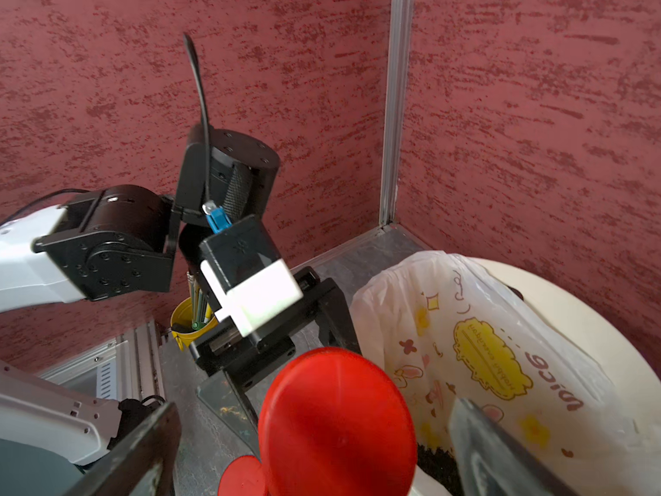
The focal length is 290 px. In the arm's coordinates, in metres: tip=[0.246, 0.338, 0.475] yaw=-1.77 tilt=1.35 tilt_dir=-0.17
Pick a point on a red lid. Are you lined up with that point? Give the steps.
Red lid: pixel (336, 425)
Where the gripper would land if lowered straight down: (321, 449)
Offset right in the picture ≈ 0.007 m
Offset up in the picture ≈ 0.006 m
Picture right, in the arm's axes = (cos(yaw), sin(yaw)) = (cos(-1.77), sin(-1.77)) = (-0.198, -0.980)
Picture up, in the arm's axes = (-sin(yaw), cos(yaw)) = (0.980, -0.198)
Move = offset right · picture right + offset up · picture up = 0.007 · (-0.198, -0.980) + 0.006 · (0.980, -0.198) = (0.004, -0.008) m
Goal = tip + move = (0.246, 0.338) + (0.004, -0.008) = (0.250, 0.330) m
Distance to move = √(0.004² + (-0.008)²) = 0.009 m
Lined up (within 0.02 m)? 0.009 < 0.02, so yes
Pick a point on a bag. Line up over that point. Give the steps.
Bag: pixel (458, 340)
Where the gripper would land if lowered straight down: (321, 449)
Offset right in the picture ≈ 0.163 m
Offset up in the picture ≈ 0.192 m
Picture right, in the arm's axes = (cos(yaw), sin(yaw)) = (cos(-1.77), sin(-1.77)) = (-0.198, -0.980)
Picture up, in the arm's axes = (-sin(yaw), cos(yaw)) = (0.980, -0.198)
Move = offset right · picture right + offset up · picture up = 0.163 · (-0.198, -0.980) + 0.192 · (0.980, -0.198) = (0.156, -0.198) m
Goal = tip + move = (0.246, 0.338) + (0.156, -0.198) = (0.402, 0.140) m
Distance to move = √(0.156² + (-0.198)²) = 0.252 m
Lined up before the move (within 0.02 m)? 0.252 ≥ 0.02, so no
